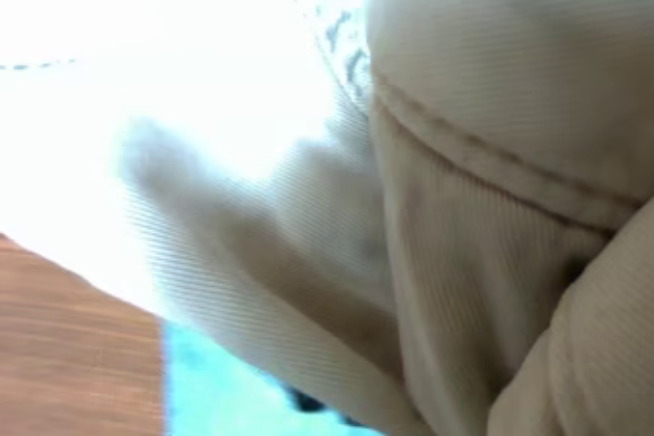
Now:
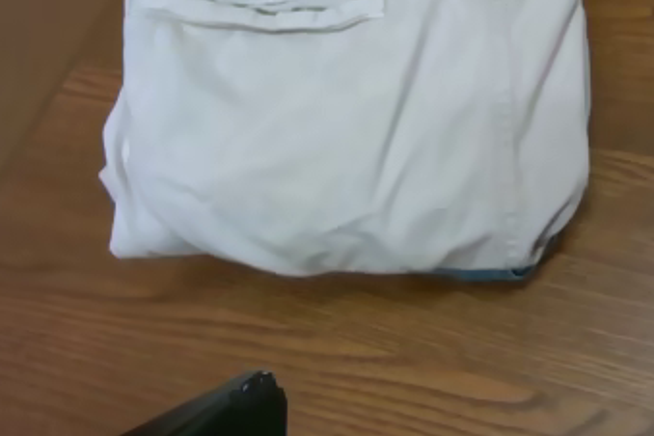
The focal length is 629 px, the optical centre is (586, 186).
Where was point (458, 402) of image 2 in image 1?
out of view
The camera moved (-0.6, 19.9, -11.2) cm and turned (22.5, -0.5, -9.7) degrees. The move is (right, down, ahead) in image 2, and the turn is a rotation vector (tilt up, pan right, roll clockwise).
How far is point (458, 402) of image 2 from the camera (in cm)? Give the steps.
Same point in image 1: out of view, so can't triangulate
Depth by eye ≈ 36.6 cm
